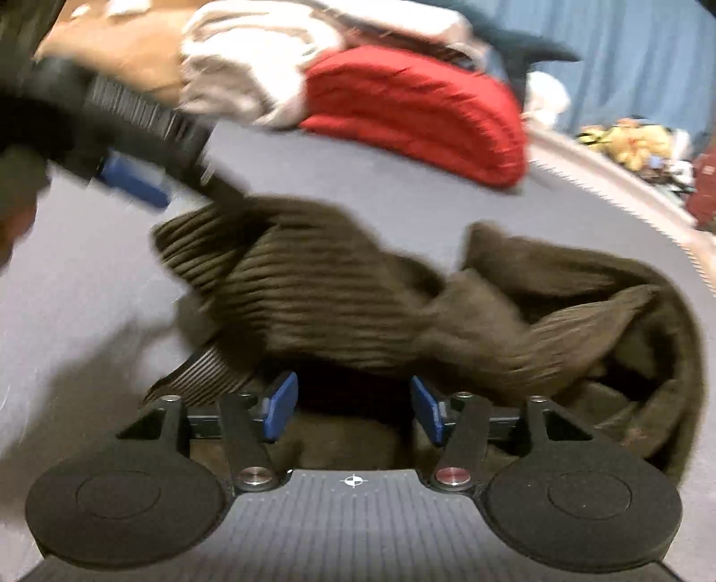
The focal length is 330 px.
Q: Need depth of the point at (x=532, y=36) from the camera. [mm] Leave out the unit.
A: 597
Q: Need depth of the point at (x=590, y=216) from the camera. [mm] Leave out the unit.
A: 775
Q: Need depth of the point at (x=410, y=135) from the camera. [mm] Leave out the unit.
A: 782
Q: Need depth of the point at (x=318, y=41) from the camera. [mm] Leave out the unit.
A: 759
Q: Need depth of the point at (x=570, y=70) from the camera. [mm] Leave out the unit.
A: 1244
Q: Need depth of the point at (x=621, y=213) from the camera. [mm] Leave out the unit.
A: 893
